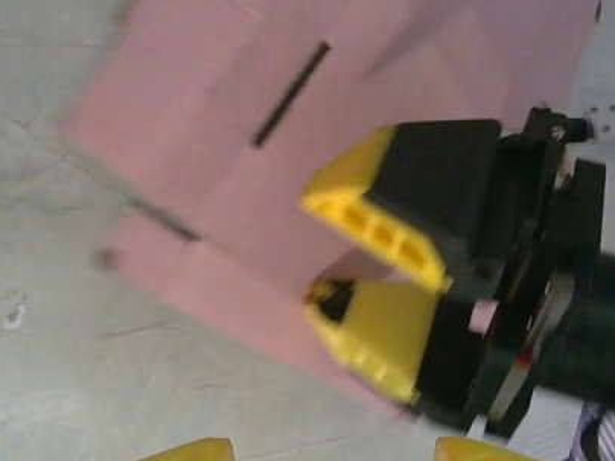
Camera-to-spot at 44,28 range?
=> approximately 18.0 centimetres
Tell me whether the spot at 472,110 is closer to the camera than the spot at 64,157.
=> no
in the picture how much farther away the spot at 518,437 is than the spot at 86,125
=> approximately 31.9 centimetres
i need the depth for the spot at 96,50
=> approximately 19.2 centimetres
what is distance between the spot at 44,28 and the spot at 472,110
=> approximately 24.2 centimetres
